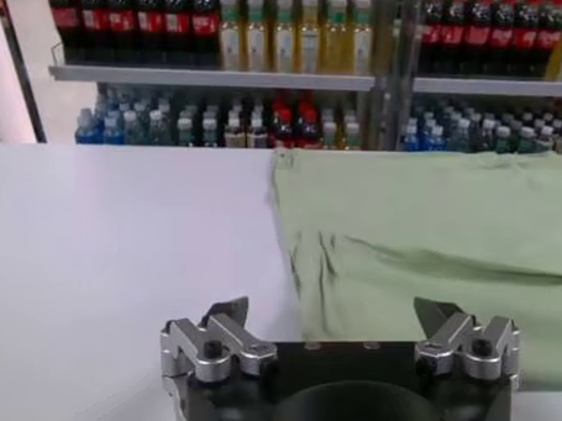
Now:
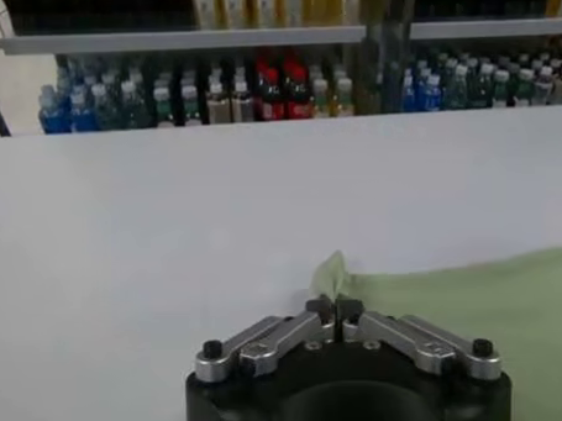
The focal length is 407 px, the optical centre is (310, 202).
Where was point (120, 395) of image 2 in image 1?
[89, 327]
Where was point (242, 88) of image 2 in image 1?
[258, 124]
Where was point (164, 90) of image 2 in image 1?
[188, 121]
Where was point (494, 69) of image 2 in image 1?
[496, 125]
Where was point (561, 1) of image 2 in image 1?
[560, 68]
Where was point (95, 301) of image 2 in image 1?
[85, 264]
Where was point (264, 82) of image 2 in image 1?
[278, 120]
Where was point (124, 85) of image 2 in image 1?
[152, 114]
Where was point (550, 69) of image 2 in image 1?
[551, 129]
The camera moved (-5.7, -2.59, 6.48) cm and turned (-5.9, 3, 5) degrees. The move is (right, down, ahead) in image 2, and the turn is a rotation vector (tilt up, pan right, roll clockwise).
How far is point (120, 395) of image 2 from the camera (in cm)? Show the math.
Match in image 1: (89, 327)
Lens distortion: small
Without the rotation = (89, 327) rotated by (5.9, -3, -5) degrees = (78, 305)
Disparity in y = 305 - 395 = -90 px
Pixels from centre = 305 - 202 = 103 px
Depth = (focal length * move down - pixels from centre * move ahead) / disparity = (407 * (-2.59) - 103 * 6.48) / (-90) = (-1054.13 - 667.44) / (-90) = -1721.57 / (-90) = 19.1 cm
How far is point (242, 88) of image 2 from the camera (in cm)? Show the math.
Match in image 1: (258, 124)
Lens distortion: small
Without the rotation = (258, 124) rotated by (5.9, -3, -5) degrees = (226, 85)
Disparity in x = 226 - 242 = -16 px
Pixels from centre = 226 - 310 = -84 px
Depth = (focal length * move right - pixels from centre * move ahead) / disparity = (407 * (-5.7) - (-84) * 6.48) / (-16) = (-2319.9 - (-544.32)) / (-16) = -1775.58 / (-16) = 111.0 cm
